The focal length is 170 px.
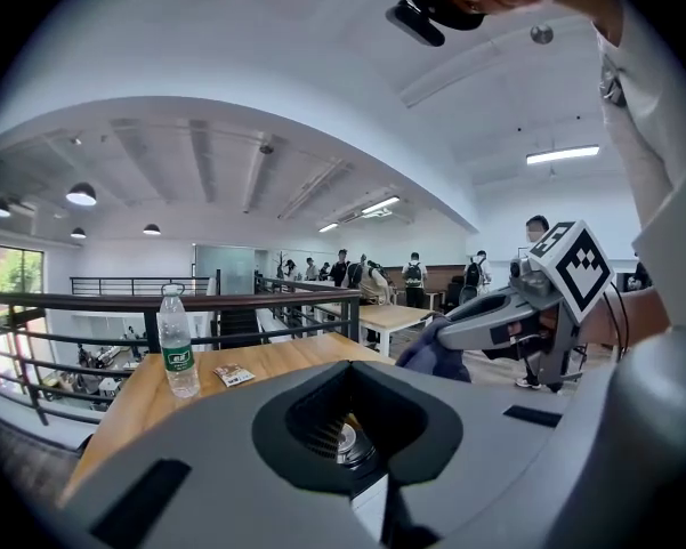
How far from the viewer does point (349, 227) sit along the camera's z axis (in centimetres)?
537.7

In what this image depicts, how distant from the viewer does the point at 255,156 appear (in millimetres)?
2815

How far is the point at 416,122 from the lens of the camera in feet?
5.915

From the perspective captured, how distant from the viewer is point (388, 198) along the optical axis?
370.0 cm

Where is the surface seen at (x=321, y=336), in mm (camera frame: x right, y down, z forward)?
(-126, 358, 962)

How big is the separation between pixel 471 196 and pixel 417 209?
163.5cm

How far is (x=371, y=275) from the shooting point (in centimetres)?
219.5

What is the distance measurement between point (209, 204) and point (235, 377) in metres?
5.847

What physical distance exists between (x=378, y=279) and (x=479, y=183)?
11.476ft

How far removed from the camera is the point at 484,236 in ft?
9.993

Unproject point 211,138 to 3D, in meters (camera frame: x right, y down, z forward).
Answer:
(-2.363, -2.454, 2.191)

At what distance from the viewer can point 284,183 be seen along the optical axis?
3994 millimetres

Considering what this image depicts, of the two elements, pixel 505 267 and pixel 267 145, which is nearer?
pixel 267 145

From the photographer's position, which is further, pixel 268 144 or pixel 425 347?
pixel 268 144

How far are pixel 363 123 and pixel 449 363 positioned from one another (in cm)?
183.3

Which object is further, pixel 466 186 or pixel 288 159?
pixel 288 159

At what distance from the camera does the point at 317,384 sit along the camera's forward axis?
0.076 meters
